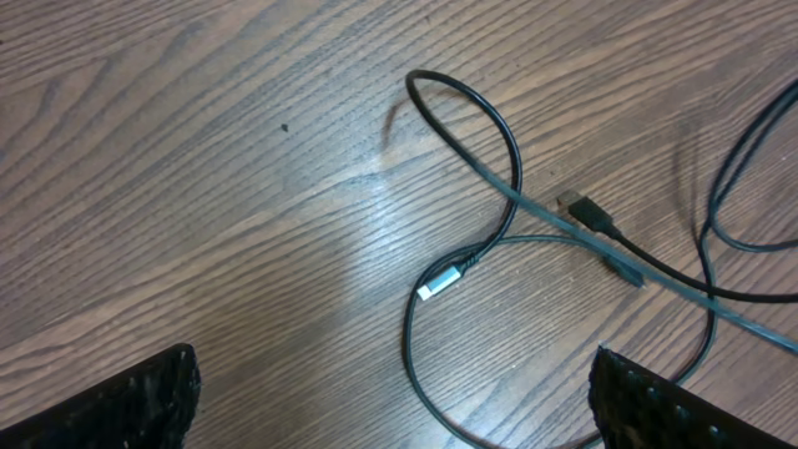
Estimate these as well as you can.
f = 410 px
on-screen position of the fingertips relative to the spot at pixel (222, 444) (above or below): above
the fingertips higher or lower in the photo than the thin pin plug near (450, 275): lower
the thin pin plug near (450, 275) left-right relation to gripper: right
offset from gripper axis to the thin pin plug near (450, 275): right 3.2 cm, then down 6.8 cm
